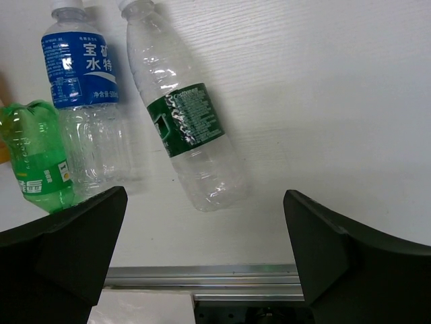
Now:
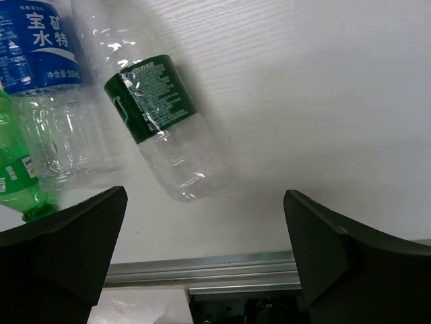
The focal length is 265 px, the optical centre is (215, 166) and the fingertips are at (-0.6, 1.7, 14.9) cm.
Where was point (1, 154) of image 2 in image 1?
[41, 159]
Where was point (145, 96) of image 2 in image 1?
[189, 115]
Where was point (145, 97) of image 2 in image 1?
[190, 116]
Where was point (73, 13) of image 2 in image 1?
[127, 44]
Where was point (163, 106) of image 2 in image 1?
[204, 125]
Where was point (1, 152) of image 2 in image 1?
[42, 157]
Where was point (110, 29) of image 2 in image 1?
[158, 58]
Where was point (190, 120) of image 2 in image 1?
[219, 140]
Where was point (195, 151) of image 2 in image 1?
[219, 167]
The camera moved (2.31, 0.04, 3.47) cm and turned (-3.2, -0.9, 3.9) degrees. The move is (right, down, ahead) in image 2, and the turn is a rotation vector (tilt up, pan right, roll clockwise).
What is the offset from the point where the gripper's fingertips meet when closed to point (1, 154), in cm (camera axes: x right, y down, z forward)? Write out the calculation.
Same point in image 1: (41, 159)
Lens distortion: small
With the camera's turn undone = (41, 159) rotated by (3.2, 0.9, -3.9) degrees = (46, 156)
Disparity in x = 46 − 1 = 45 px
Pixels from centre = 46 − 215 = -169 px
Depth = (focal length × move right − pixels from centre × move ahead) ÷ disparity = (265 × 2.31 − (-169) × 3.47) ÷ 45 = (612.15 − (-586.43)) ÷ 45 = 1198.58 ÷ 45 = 26.6 cm
Right of the camera ≈ -21.8 cm
Down from the camera ≈ -1.1 cm
Offset = (right, down, depth) − fingertips = (-21.8, -1.1, 26.6) − (-0.6, 1.7, 14.9) = (-21.2, -2.8, 11.7) cm
Between the fingers? no
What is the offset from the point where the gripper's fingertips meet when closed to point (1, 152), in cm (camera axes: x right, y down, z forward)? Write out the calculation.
Same point in image 1: (42, 157)
Lens distortion: small
With the camera's turn undone = (42, 157) rotated by (3.2, 0.9, -3.9) degrees = (47, 154)
Disparity in x = 47 − 1 = 46 px
Pixels from centre = 47 − 215 = -168 px
Depth = (focal length × move right − pixels from centre × move ahead) ÷ disparity = (265 × 2.31 − (-168) × 3.47) ÷ 46 = (612.15 − (-582.96)) ÷ 46 = 1195.11 ÷ 46 = 26.0 cm
Right of the camera ≈ -21.3 cm
Down from the camera ≈ -1.3 cm
Offset = (right, down, depth) − fingertips = (-21.3, -1.3, 26.0) − (-0.6, 1.7, 14.9) = (-20.7, -3.0, 11.1) cm
Between the fingers? no
